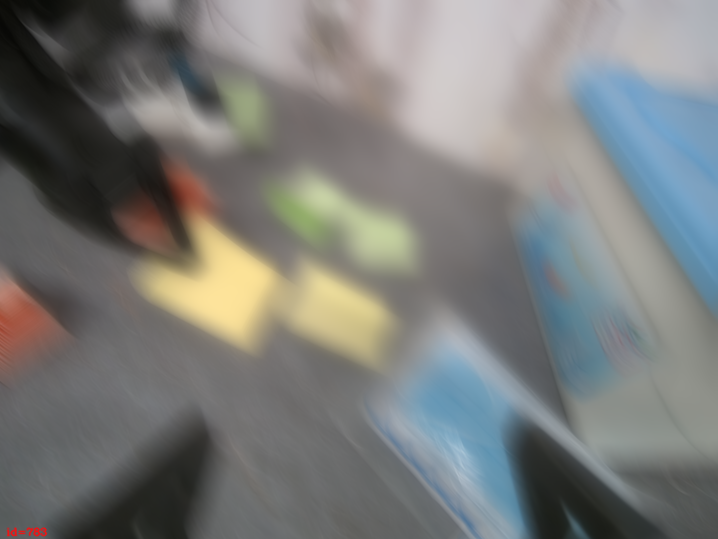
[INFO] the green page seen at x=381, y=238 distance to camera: 38 centimeters.
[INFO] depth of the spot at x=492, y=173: 49 centimeters.
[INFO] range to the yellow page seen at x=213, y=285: 30 centimeters.
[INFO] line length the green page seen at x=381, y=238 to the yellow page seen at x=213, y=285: 20 centimeters.
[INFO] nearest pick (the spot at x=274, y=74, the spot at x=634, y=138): The spot at x=634, y=138.
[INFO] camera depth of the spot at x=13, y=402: 24 centimeters.
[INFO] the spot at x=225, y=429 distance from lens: 25 centimeters.
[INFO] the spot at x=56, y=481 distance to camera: 22 centimeters.
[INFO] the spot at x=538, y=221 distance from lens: 35 centimeters.
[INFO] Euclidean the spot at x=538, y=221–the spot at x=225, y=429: 38 centimeters.
